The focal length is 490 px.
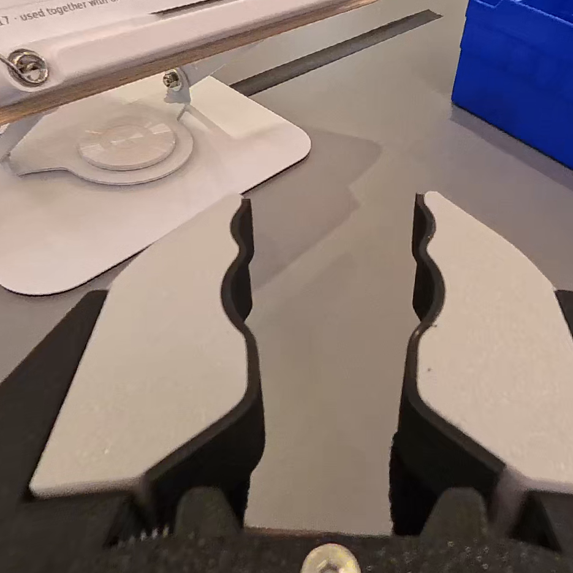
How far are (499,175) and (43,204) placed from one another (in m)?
0.317

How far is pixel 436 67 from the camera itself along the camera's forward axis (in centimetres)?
47.4

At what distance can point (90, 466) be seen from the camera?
0.069m

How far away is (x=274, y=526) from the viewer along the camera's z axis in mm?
205

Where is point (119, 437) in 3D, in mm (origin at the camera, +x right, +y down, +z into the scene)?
(-21, 19, 72)

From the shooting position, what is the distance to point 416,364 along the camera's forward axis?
0.078m

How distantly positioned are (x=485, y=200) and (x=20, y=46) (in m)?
0.293

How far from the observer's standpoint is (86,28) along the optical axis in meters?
0.179

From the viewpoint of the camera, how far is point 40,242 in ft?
0.948

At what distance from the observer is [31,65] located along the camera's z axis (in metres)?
0.162

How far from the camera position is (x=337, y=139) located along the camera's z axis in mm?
379

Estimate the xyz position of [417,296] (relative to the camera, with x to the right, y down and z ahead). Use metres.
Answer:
(0.030, 0.001, 0.108)

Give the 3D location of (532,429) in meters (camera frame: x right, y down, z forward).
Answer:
(0.034, 0.019, 0.067)

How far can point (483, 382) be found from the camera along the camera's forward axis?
0.240 ft
